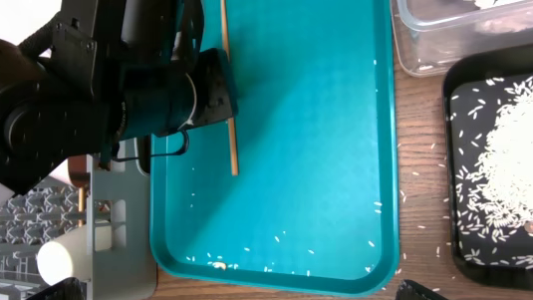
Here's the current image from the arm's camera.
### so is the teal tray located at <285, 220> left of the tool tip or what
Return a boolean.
False

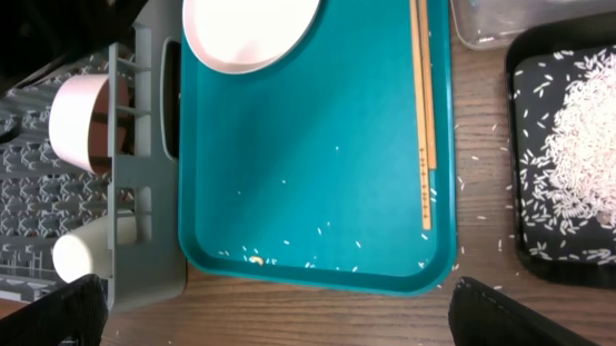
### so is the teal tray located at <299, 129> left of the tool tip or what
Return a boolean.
False

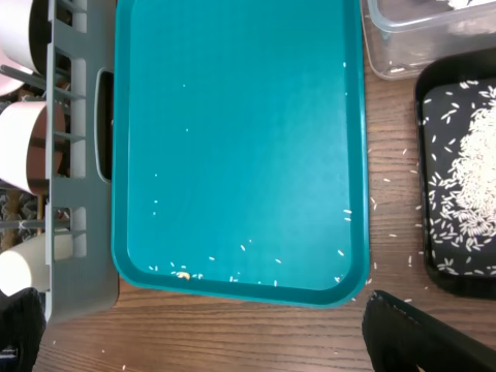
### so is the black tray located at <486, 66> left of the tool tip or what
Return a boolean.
False

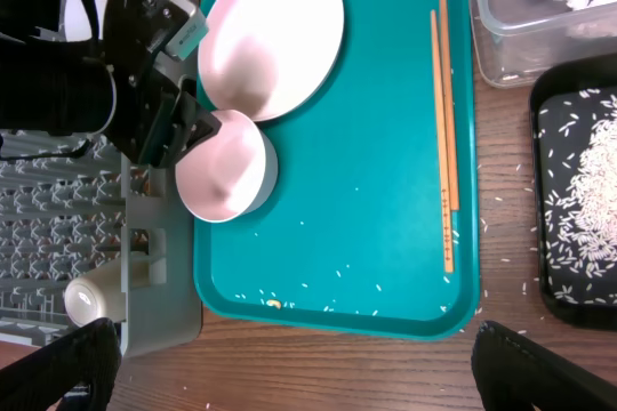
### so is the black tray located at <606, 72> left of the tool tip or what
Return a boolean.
False

